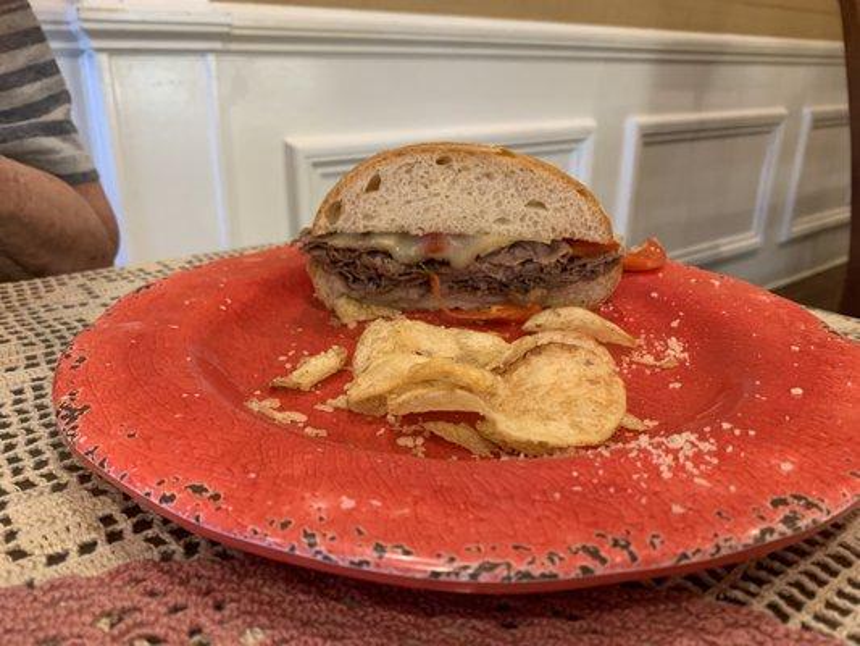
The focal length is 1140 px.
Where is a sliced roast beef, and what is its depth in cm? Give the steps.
Position in the image: (471, 278)
Opposite edges: (304, 249), (610, 268)
Span in the image = sqrt((610 - 304)**2 + (268 - 249)**2) = 307 px
Real span ~ 11.8 cm
Distance from the camera = focal length * real span / span in the image = 1140 * 11.8 / 307 = 43.8 cm
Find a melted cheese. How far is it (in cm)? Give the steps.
Position in the image: (418, 246)
Opposite edges: (326, 241), (515, 241)
Span in the image = 515 - 326 = 189 px
Real span ~ 7.3 cm
Distance from the camera = focal length * real span / span in the image = 1140 * 7.3 / 189 = 44.0 cm
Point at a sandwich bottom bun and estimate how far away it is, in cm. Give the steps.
Position in the image: (463, 299)
Opposite edges: (315, 289), (609, 296)
Span in the image = sqrt((609 - 315)**2 + (296 - 289)**2) = 294 px
Real span ~ 11.3 cm
Distance from the camera = focal length * real span / span in the image = 1140 * 11.3 / 294 = 43.8 cm
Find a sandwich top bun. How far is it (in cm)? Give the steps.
Position in the image: (462, 196)
Opposite edges: (329, 192), (597, 202)
Span in the image = sqrt((597 - 329)**2 + (202 - 192)**2) = 268 px
Real span ~ 10.3 cm
Distance from the camera = focal length * real span / span in the image = 1140 * 10.3 / 268 = 43.8 cm
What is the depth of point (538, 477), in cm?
28.4
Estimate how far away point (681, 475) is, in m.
0.284
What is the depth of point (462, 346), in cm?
37.3
